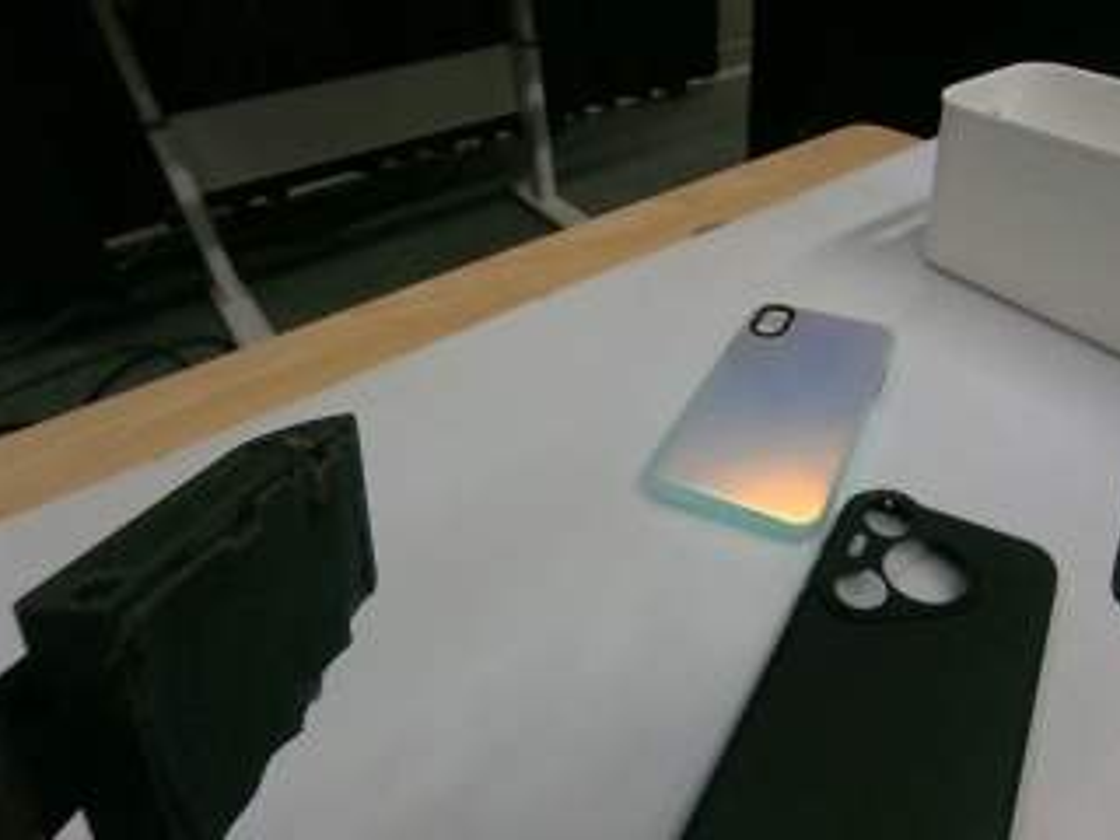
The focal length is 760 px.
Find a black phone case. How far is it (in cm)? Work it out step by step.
Location: (876, 750)
Edge pixels: (773, 658), (1024, 755)
Size in the image = sqrt((1024 - 773)**2 + (755 - 658)**2) = 269 px
True size ~ 7.5 cm
Distance = focal length * true size / size in the image = 760 * 7.5 / 269 = 21.2 cm
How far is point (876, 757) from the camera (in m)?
0.212
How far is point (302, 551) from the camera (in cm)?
7.4
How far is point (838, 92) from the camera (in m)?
1.326
